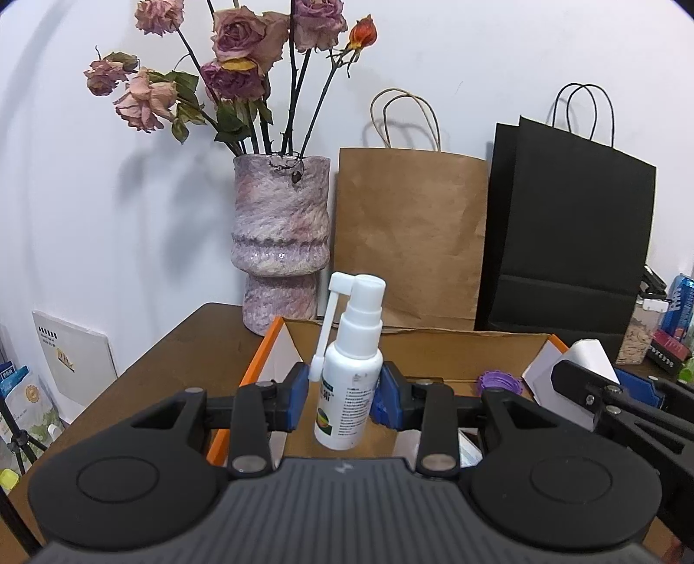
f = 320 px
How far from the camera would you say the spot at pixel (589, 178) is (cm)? About 31.2cm.
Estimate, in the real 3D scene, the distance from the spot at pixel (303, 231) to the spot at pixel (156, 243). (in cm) 34.9cm or so.
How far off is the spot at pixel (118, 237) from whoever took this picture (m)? Around 0.547m.
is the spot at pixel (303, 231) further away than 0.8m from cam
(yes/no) No
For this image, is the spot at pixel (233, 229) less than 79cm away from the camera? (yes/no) Yes
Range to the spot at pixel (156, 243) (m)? Around 0.539m.
